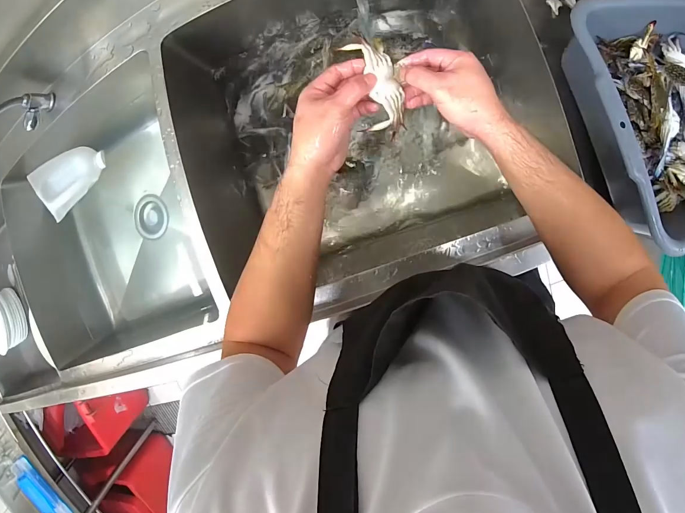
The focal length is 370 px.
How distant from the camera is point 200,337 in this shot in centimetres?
59.1

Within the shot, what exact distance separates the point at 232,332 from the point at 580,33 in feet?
1.829

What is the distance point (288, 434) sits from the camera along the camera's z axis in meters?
0.217

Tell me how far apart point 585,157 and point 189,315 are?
92.1cm

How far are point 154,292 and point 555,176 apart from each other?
954 millimetres

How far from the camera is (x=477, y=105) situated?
32.1 cm

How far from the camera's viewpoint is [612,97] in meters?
0.315

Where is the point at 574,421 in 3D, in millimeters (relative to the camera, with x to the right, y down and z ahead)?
(128, 99, 162)

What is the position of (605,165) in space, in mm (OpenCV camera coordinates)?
(385, -137, 424)

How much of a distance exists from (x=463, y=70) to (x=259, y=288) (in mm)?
313

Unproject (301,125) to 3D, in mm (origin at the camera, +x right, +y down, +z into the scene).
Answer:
(-47, -137, 370)

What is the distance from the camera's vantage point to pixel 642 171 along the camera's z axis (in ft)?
1.038

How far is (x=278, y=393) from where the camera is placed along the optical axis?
0.890 feet

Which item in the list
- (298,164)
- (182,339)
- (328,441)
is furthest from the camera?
(182,339)

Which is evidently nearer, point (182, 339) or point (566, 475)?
point (566, 475)

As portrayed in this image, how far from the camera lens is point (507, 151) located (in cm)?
32.6

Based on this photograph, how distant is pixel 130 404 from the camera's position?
1.479 meters

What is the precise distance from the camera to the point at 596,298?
11.96 inches

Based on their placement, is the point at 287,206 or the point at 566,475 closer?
the point at 566,475

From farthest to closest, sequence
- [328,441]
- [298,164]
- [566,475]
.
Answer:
[298,164], [328,441], [566,475]

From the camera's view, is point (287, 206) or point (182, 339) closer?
point (287, 206)

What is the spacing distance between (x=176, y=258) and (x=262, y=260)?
59.8cm

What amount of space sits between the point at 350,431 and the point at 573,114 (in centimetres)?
54.0
